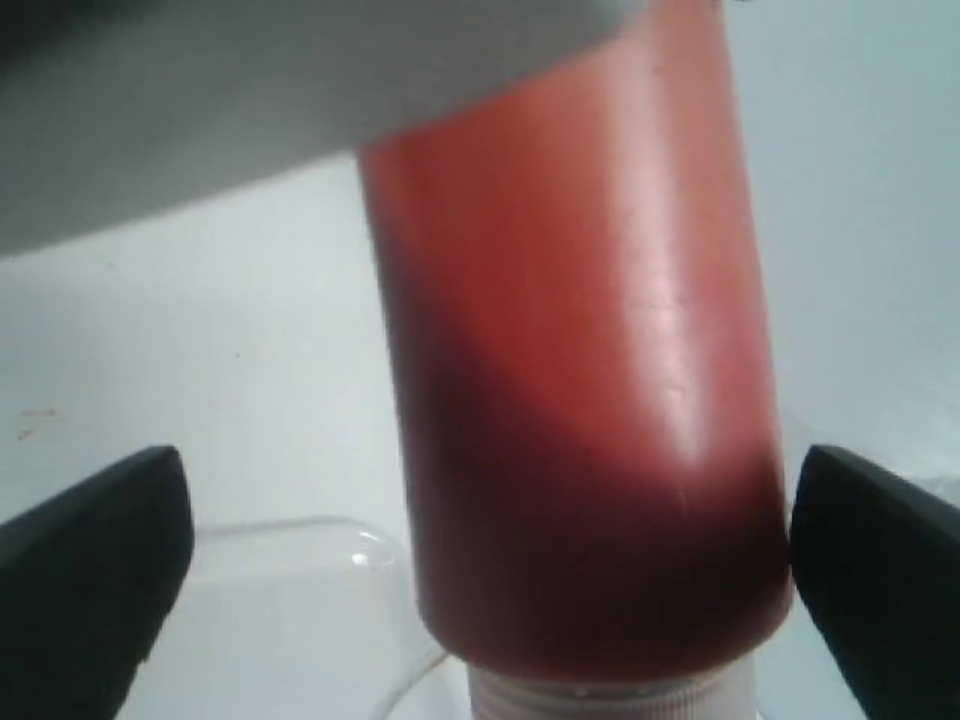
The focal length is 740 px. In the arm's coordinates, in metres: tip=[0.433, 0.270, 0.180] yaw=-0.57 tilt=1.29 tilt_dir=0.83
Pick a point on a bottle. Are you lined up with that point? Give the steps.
Bottle: at (578, 375)
Spot straight below the gripper: (488, 538)
Error right in the picture ~ -0.011 m (measured parallel to the ground, though from here the point appears right of the landing spot)
Error up in the picture ~ -0.003 m
Picture right, in the arm's axes = (cos(yaw), sin(yaw)) = (cos(-0.57), sin(-0.57)) = (0.842, -0.540)
Picture up, in the arm's axes = (-sin(yaw), cos(yaw)) = (0.540, 0.842)
Move = error right * picture right + error up * picture up = -0.011 * (0.842, -0.540) + (-0.003) * (0.540, 0.842) = (-0.011, 0.003) m
Goal = tip + move = (0.433, 0.270) + (-0.011, 0.003) = (0.422, 0.273) m
Distance to move = sqrt((-0.011)**2 + 0.003**2) = 0.011 m
Lined up (within 0.02 m)? 0.011 < 0.02, so yes
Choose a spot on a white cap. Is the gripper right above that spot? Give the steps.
White cap: at (600, 696)
Spot straight below the gripper: (488, 538)
Error right in the picture ~ 0.010 m
Error up in the picture ~ -0.027 m
Picture right, in the arm's axes = (cos(yaw), sin(yaw)) = (cos(-0.57), sin(-0.57)) = (0.842, -0.540)
Picture up, in the arm's axes = (-sin(yaw), cos(yaw)) = (0.540, 0.842)
Move = error right * picture right + error up * picture up = 0.010 * (0.842, -0.540) + (-0.027) * (0.540, 0.842) = (-0.006, -0.028) m
Goal = tip + move = (0.433, 0.270) + (-0.006, -0.028) = (0.427, 0.242) m
Distance to move = sqrt((-0.006)**2 + (-0.028)**2) = 0.029 m
Lined up (within 0.02 m)? 0.029 >= 0.02, so no
